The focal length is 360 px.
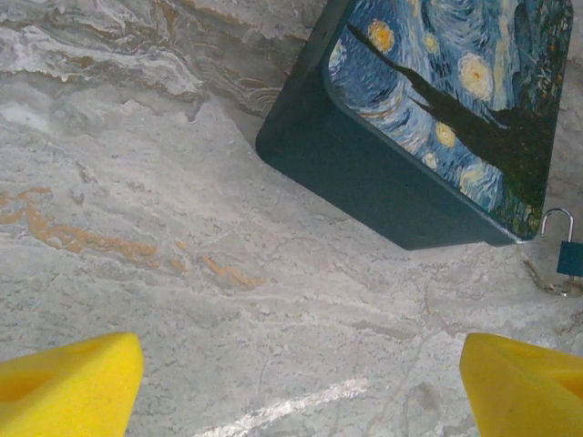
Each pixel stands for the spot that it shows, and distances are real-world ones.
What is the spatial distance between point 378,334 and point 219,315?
9.4 centimetres

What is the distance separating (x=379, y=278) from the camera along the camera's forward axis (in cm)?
21.1

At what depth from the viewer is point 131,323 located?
15.1 cm

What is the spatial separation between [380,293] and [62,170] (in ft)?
0.568

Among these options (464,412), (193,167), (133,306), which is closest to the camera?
(133,306)

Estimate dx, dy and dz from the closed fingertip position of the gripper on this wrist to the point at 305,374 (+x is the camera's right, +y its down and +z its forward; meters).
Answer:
(0.006, 0.045, 0.088)

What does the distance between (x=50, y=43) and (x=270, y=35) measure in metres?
0.110

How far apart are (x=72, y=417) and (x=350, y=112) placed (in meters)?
0.116

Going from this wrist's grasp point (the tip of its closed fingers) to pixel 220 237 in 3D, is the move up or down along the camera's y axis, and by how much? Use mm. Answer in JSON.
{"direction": "up", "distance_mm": 26}

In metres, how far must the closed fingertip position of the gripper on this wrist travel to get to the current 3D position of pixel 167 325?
0.086

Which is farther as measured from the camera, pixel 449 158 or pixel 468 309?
pixel 468 309

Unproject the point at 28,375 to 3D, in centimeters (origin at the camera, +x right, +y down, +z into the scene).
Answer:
(-5.4, 3.2, 7.3)

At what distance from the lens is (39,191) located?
14.4 centimetres

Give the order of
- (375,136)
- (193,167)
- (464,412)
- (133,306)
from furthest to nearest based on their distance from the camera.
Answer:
(464,412) → (193,167) → (133,306) → (375,136)

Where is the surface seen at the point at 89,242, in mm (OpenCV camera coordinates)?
(-84, 10, 149)

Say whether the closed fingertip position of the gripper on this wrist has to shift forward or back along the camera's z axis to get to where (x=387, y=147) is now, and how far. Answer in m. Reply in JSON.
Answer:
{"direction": "forward", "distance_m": 0.042}

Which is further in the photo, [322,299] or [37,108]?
[322,299]

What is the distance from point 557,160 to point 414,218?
232 mm

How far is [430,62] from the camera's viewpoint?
0.149 meters

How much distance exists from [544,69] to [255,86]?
0.499ft

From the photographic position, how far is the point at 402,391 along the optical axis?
0.205 meters

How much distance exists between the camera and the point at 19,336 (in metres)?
0.134

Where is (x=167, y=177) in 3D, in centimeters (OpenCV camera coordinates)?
(-5.7, -1.9, 16.7)

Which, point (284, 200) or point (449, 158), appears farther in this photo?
point (284, 200)

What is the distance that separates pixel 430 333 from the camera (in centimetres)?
22.1

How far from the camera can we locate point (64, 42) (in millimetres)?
157

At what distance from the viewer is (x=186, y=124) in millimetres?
175
